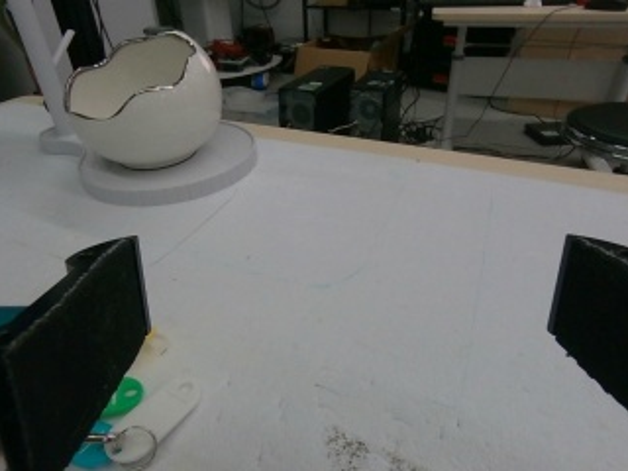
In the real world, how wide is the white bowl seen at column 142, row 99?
12.3 centimetres
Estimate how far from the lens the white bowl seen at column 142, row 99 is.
32.0 centimetres
